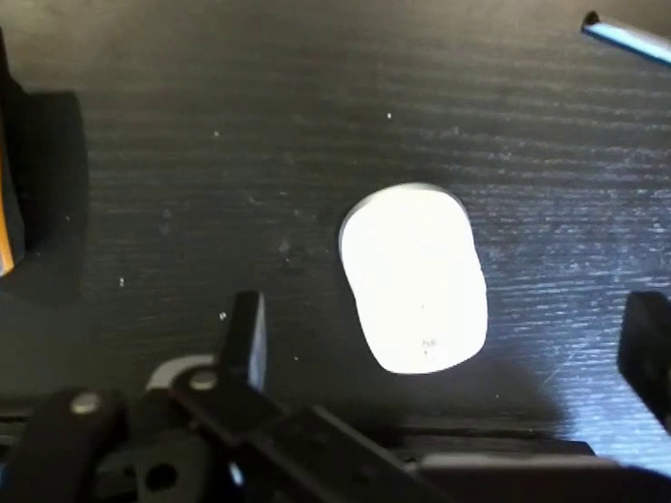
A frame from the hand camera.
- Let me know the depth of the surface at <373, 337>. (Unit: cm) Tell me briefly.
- Depth: 31.9 cm.
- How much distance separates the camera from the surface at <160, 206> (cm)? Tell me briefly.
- It's roughly 32.0 cm from the lens.
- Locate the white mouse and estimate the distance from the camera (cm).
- <418, 289>, 30.7 cm
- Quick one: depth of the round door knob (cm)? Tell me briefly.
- I can't tell, because I don't see any round door knob.
